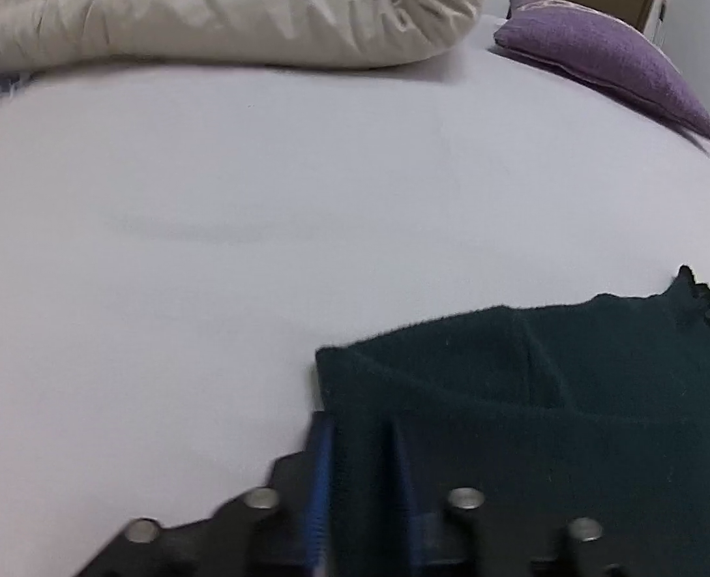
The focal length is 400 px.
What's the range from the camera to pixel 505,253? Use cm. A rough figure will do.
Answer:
About 21 centimeters.
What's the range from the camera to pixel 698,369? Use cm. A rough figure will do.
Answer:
About 16 centimeters.
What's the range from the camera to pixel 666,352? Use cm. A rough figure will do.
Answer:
About 16 centimeters.
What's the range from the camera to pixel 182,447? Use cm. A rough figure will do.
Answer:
About 12 centimeters.
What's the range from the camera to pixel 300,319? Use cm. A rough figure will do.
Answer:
About 16 centimeters.
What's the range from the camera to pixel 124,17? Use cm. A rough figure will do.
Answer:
About 32 centimeters.
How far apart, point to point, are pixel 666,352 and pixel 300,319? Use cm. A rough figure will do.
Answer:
Close to 19 centimeters.
